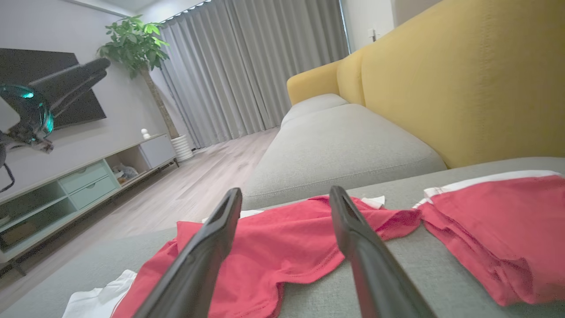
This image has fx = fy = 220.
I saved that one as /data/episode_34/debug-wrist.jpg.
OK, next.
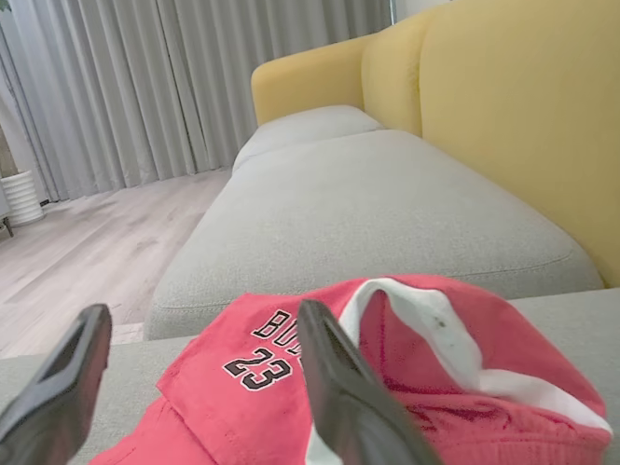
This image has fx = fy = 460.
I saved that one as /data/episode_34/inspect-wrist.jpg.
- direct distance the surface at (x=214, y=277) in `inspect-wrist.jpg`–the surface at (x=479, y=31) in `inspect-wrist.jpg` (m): 0.72
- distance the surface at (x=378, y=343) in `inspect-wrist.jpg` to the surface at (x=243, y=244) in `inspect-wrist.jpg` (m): 0.46
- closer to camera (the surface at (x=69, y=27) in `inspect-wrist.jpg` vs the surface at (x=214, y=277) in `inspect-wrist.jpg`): surface at (x=214, y=277) in `inspect-wrist.jpg`
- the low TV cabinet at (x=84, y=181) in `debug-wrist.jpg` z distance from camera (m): 1.80
